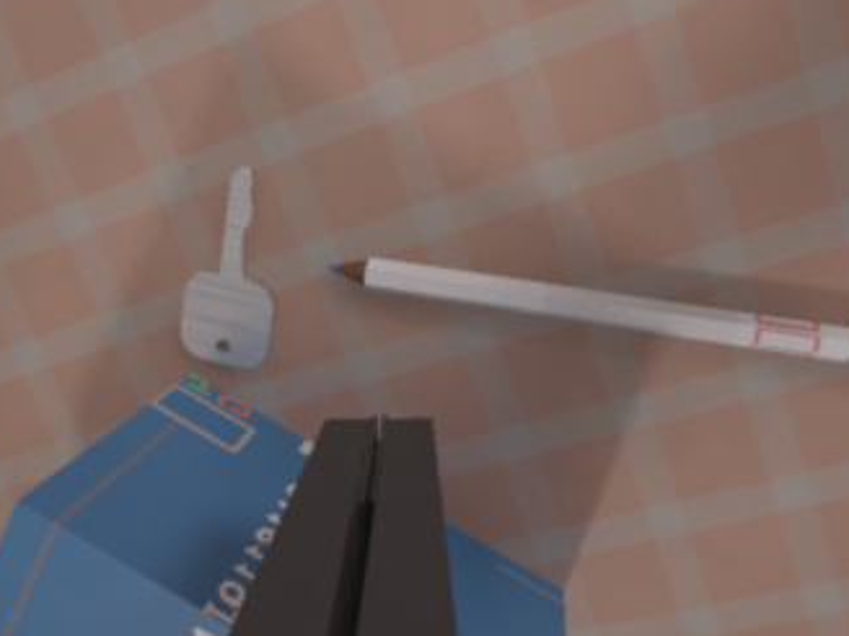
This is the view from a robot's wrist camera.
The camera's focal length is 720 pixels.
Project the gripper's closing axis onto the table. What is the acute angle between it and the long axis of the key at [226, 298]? approx. 78°
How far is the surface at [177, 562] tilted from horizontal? approx. 90°
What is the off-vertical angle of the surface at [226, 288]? approx. 88°
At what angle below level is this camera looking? approx. 72°
